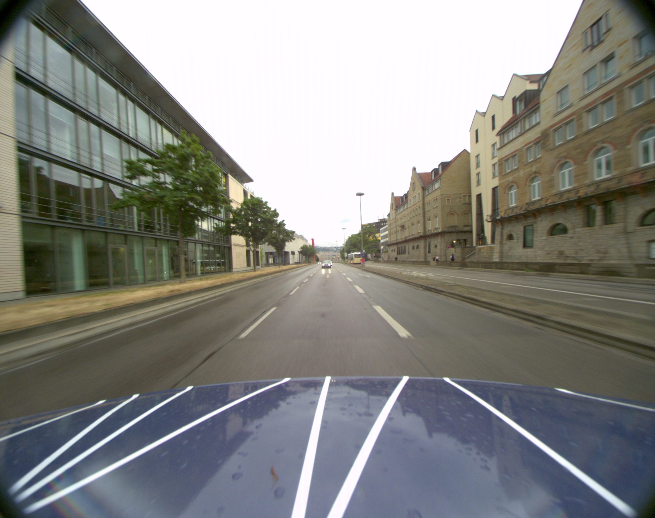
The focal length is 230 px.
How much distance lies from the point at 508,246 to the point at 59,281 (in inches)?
1512

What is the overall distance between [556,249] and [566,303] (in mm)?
17412

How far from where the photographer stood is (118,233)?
1640 cm

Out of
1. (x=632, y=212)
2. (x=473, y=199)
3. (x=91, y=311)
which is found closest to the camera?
(x=91, y=311)

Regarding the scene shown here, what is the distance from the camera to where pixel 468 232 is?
41438 millimetres

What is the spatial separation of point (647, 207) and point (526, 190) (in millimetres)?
10488

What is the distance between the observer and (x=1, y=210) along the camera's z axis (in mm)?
10426

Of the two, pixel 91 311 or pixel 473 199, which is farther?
pixel 473 199

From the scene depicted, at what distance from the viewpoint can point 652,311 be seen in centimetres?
656

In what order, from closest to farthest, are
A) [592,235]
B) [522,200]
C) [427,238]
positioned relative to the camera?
[592,235] < [522,200] < [427,238]

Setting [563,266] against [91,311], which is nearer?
[91,311]

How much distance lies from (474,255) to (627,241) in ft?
69.4

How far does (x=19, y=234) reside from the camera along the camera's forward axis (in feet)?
36.1

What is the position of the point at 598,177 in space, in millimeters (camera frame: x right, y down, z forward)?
(20500, -6341, 17462)

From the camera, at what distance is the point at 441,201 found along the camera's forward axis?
4222 centimetres

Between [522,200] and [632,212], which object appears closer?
[632,212]

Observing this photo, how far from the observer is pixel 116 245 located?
19407 mm

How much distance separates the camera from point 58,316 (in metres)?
5.74

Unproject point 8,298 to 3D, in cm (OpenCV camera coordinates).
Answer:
(-1468, 168, 1056)

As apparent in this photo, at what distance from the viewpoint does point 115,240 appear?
17.7m

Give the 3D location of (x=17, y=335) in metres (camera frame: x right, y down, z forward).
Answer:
(-5.84, 1.38, 4.32)

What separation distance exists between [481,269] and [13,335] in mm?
30618

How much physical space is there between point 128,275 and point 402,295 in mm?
19680
